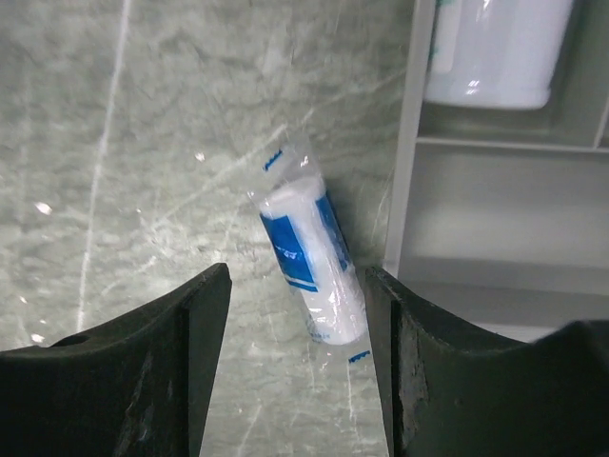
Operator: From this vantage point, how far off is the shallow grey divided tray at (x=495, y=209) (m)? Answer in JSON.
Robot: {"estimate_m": 0.18}
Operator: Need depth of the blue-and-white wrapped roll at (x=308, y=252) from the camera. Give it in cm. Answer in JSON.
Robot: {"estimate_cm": 17}
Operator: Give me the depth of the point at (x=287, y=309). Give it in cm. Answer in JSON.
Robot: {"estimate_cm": 22}
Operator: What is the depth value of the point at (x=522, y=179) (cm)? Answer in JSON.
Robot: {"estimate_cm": 18}
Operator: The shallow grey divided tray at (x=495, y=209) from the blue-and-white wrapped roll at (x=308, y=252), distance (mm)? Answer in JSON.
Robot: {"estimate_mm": 96}
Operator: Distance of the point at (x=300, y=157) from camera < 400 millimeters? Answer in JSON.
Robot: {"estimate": true}
